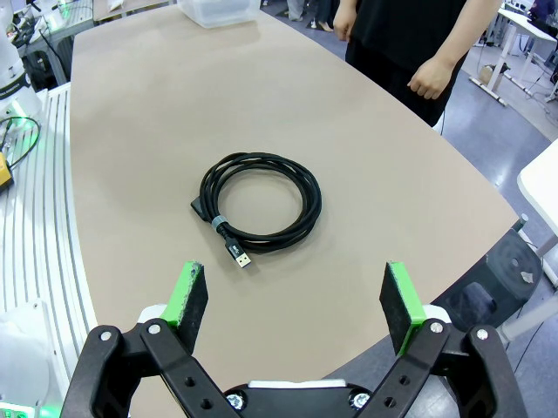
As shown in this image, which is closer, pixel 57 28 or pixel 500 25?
pixel 57 28

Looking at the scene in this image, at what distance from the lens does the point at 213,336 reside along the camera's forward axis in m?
0.298

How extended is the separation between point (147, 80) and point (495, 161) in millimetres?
2254

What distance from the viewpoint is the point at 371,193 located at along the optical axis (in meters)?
0.419

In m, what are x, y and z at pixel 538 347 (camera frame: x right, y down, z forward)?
(1.297, 0.653, 1.090)

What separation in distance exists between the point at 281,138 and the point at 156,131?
0.206 m

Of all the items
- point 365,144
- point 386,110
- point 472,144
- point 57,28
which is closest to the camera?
point 365,144

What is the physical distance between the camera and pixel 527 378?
3.303 ft

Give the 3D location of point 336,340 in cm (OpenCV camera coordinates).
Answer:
(5.7, 12.6, 30.2)

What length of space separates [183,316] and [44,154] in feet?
2.698

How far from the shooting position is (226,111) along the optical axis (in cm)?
51.2

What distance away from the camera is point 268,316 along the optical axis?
314 millimetres

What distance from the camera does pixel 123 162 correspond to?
1.417 ft

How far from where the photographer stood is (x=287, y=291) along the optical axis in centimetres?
33.2

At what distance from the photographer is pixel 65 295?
0.446 metres

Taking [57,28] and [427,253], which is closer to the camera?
[427,253]

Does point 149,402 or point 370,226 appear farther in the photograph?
point 370,226

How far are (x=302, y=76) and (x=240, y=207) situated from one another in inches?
14.02

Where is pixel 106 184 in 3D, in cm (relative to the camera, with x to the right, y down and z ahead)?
(-25.1, -4.9, 40.7)

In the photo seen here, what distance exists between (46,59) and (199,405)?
2973 millimetres

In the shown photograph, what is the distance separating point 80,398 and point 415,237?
1.288 feet

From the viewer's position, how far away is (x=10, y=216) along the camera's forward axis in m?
0.530

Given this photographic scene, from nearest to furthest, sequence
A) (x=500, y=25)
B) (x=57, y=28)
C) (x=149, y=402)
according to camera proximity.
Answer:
(x=149, y=402) < (x=57, y=28) < (x=500, y=25)
